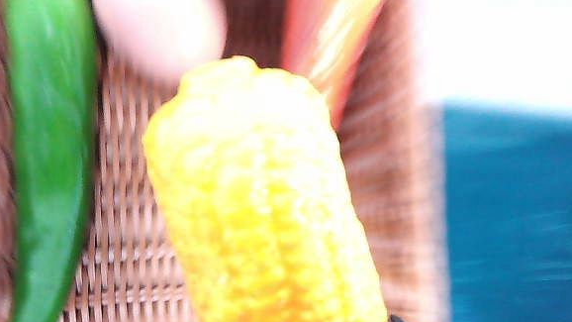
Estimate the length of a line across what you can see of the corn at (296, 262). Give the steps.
Physical size ~ 3.9 cm
Edge pixels: (191, 294), (366, 242)
Size in the image = sqrt((366 - 191)**2 + (294 - 242)**2) = 183 px
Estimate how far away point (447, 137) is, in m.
0.26
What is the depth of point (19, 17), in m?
0.17
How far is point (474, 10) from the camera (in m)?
0.27
